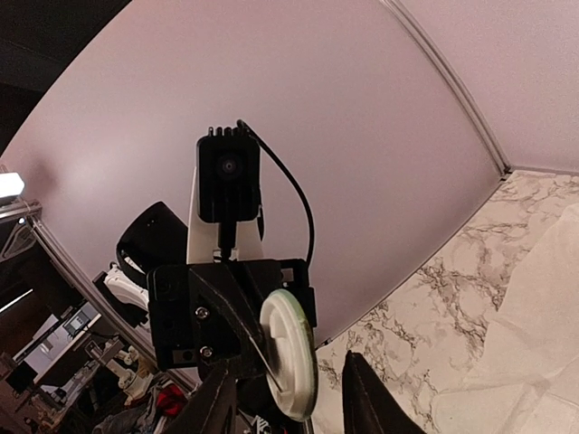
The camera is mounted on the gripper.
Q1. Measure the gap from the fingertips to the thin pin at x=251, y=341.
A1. The thin pin at x=251, y=341 is located 1.9 cm from the end effector's fingertips.

